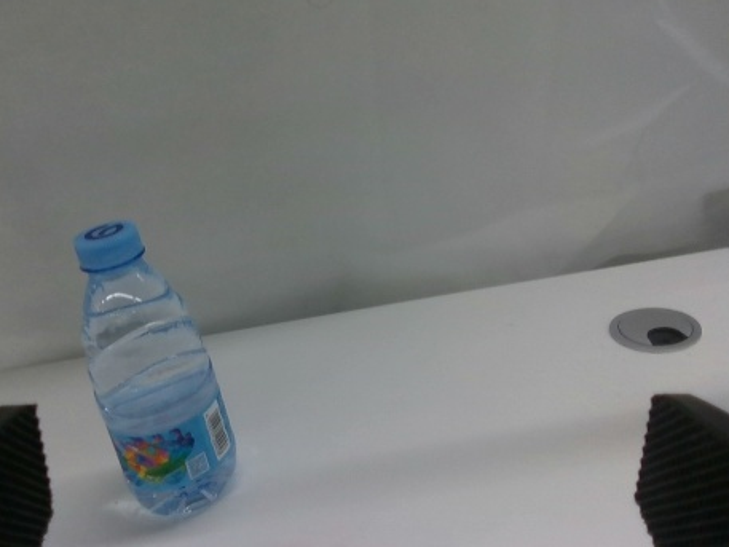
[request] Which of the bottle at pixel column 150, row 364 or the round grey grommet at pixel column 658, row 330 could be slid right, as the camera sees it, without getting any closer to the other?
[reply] the round grey grommet
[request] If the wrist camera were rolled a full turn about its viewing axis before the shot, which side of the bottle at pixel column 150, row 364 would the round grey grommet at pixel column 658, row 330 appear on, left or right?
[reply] right
